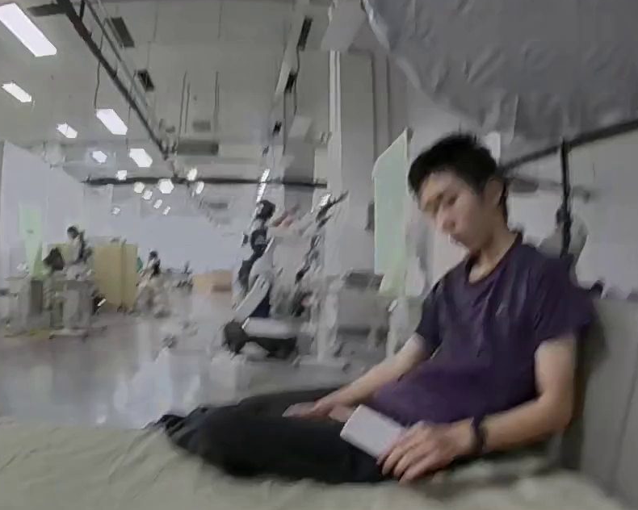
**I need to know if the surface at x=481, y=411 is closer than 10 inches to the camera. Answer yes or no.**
no

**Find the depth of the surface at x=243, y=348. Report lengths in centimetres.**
321.0 centimetres

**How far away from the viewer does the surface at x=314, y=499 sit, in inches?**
20.9 inches

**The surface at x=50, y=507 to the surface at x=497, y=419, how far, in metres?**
0.670 metres

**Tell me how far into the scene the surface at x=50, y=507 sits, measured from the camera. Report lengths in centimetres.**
45.2 centimetres

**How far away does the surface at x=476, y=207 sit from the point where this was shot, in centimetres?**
89.8 centimetres

